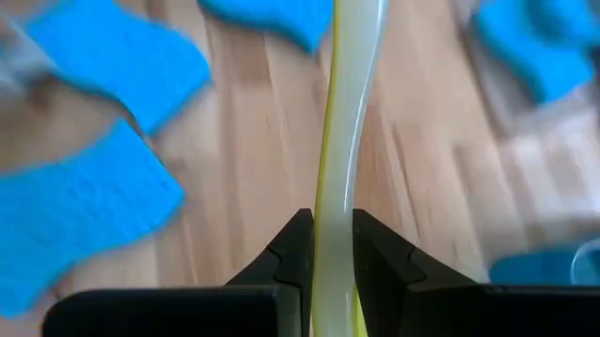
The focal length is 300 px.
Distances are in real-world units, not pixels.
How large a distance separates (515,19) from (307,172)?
0.24 meters

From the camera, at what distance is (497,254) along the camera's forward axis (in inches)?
8.95

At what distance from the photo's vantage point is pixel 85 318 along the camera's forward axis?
35 millimetres

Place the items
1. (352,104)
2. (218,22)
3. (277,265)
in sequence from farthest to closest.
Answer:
(218,22) → (352,104) → (277,265)

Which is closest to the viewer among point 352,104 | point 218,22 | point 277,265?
point 277,265

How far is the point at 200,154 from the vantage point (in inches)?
8.21

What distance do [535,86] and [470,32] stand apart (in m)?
0.08

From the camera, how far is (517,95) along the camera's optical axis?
0.27m

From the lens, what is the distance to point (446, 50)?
274 millimetres

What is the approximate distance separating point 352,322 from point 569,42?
31.1 centimetres

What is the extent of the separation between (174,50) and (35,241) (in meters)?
0.14

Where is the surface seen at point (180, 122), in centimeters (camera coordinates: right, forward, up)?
(-8.8, 21.2, 3.2)

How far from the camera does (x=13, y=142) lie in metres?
0.19

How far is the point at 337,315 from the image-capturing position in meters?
0.10

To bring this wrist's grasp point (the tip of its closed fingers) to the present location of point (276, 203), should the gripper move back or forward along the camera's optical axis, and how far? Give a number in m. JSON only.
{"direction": "forward", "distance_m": 0.099}

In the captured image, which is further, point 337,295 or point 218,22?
point 218,22

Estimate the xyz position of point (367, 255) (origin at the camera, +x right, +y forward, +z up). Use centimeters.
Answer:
(1.6, 7.9, -2.3)

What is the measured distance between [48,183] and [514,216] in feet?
1.05

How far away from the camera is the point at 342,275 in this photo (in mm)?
101

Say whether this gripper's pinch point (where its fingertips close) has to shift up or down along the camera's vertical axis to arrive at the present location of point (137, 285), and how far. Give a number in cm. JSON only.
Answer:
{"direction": "down", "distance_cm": 5.1}

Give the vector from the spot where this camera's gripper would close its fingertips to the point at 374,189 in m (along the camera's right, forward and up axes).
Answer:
(0.040, 0.115, 0.003)

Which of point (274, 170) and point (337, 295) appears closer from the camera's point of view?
point (337, 295)

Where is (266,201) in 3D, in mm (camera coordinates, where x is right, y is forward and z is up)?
(-27, 208, -23)

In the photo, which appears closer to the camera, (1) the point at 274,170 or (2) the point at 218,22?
(1) the point at 274,170

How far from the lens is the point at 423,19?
0.28m

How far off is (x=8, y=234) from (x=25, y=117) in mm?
80

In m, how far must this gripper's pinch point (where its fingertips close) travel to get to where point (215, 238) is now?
0.11
